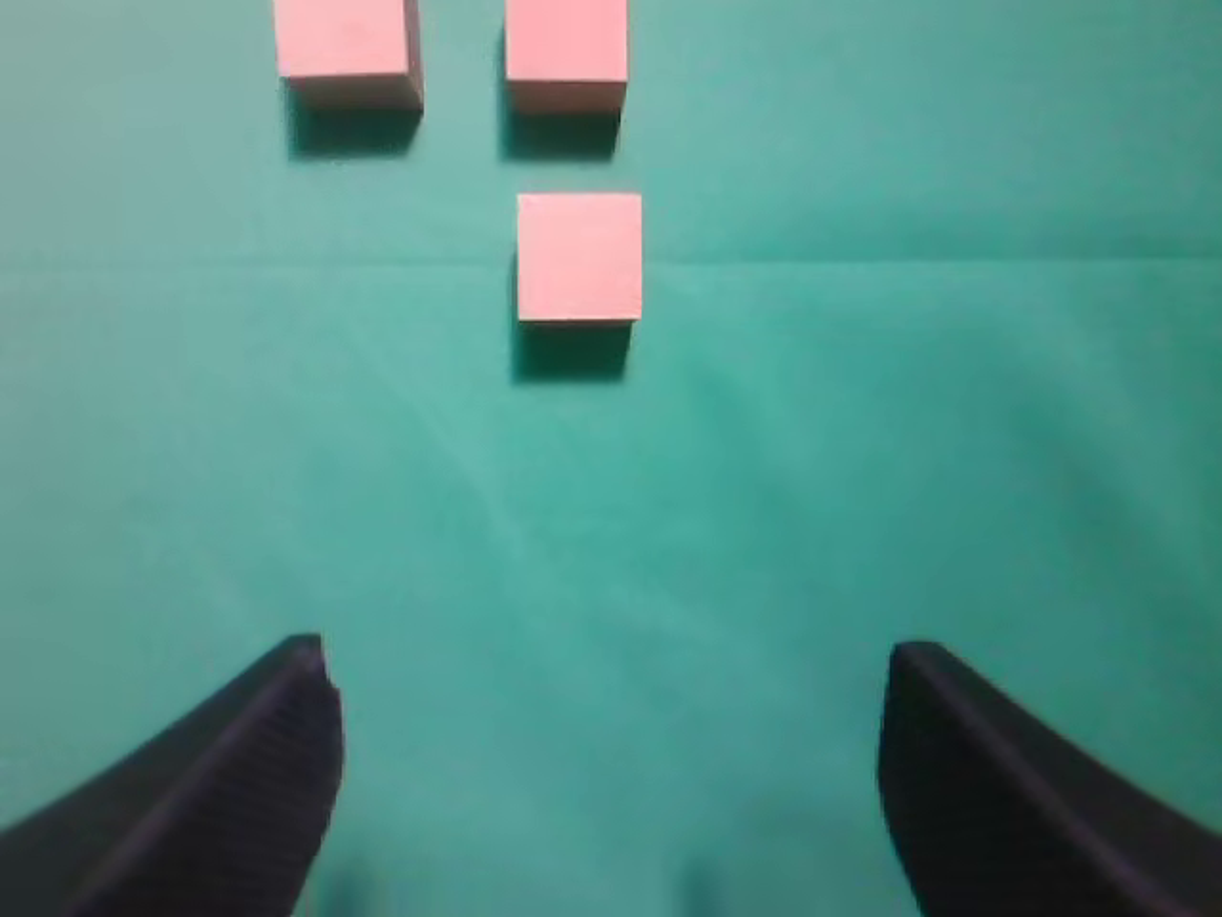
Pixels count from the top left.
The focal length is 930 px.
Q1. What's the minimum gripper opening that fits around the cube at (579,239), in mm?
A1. 30 mm

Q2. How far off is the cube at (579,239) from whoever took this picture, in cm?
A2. 23.0 cm

